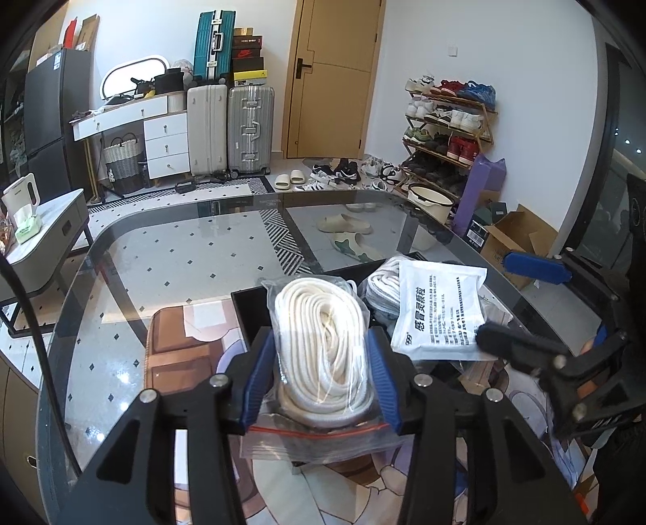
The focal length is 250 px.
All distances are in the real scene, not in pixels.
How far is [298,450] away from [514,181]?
1742mm

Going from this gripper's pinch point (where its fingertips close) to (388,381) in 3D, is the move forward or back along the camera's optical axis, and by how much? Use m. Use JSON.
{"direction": "back", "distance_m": 0.050}

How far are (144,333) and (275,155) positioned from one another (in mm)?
2400

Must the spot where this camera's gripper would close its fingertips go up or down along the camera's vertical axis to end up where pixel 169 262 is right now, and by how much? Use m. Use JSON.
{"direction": "up", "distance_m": 0.043}

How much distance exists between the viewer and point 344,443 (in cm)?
9.8

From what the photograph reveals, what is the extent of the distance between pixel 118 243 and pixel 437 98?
188.2 centimetres

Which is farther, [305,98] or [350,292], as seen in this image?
[305,98]

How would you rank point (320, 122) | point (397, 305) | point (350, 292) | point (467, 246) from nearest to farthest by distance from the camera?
point (350, 292), point (397, 305), point (467, 246), point (320, 122)

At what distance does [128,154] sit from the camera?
1307 millimetres

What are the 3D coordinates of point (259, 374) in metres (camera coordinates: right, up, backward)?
(-0.023, -0.039, -0.084)

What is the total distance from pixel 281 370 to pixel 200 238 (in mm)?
314

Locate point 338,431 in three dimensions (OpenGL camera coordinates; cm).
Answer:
(0.8, -7.7, -9.9)

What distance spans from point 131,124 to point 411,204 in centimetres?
201.6

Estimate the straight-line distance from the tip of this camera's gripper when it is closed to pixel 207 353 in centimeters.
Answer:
13.1

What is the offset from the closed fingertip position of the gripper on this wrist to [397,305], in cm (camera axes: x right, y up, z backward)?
(5.1, 1.0, -3.2)

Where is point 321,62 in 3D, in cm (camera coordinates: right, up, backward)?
(-0.4, 197.1, -177.3)

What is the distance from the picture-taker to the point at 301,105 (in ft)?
6.632

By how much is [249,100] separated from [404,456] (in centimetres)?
195.5

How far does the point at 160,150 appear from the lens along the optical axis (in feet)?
4.617

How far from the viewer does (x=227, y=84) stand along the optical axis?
1364mm

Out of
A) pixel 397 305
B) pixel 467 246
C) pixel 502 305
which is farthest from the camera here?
pixel 467 246

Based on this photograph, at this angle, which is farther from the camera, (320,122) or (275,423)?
(320,122)

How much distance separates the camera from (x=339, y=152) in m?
2.507

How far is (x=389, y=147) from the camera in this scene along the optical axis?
7.223 ft

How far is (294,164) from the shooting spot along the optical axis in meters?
2.186

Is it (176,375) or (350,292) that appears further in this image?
(176,375)

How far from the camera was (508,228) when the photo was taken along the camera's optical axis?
1.111 m
